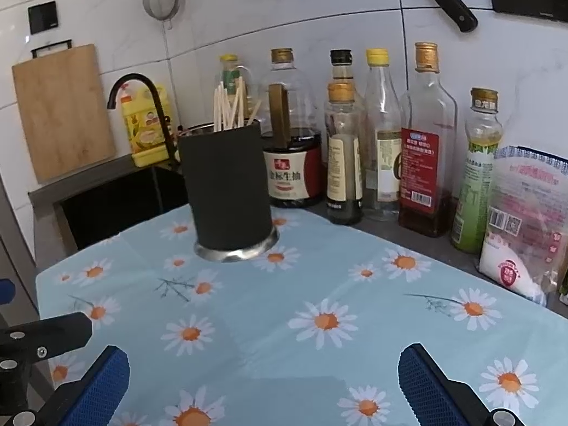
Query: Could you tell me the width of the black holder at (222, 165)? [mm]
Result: The black holder at (222, 165): about 100 mm.
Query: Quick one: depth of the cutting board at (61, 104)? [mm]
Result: Roughly 758 mm.
